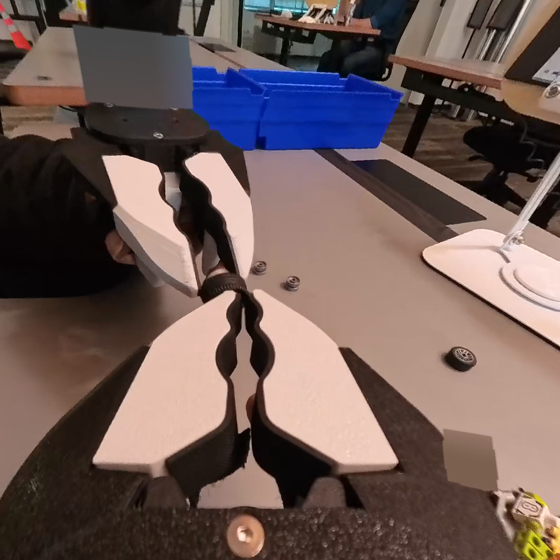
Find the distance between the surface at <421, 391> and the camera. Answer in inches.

10.1 in

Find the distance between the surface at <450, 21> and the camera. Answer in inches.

176.7 in

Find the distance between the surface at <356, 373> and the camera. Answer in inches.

3.4 in

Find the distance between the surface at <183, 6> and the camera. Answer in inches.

182.3 in

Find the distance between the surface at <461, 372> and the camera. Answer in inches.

11.0 in

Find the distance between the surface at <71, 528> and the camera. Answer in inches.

1.8 in

